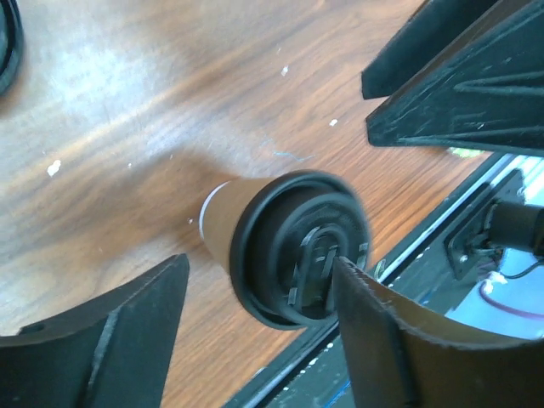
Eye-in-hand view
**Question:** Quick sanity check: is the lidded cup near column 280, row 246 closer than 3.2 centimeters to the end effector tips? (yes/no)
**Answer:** Yes.

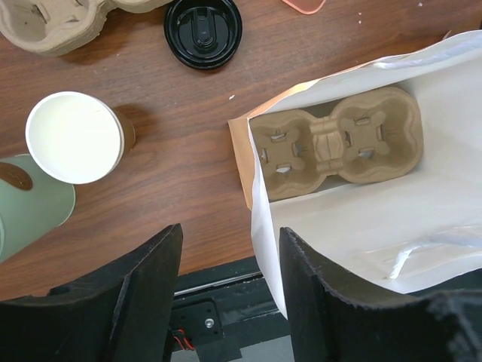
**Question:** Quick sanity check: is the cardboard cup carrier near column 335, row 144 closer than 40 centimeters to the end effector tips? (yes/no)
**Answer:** Yes.

